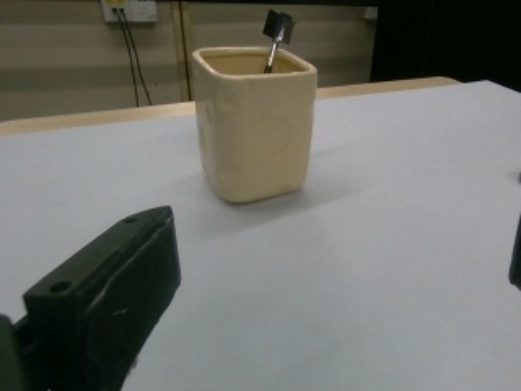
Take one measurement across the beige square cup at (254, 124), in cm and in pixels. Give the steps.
Actual size ≈ 13.2 cm
Endpoints: (254, 48), (254, 199)
Apparent size = 199 - 48 = 151 px
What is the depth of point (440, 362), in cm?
19.8
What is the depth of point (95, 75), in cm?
126.8
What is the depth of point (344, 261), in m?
0.257
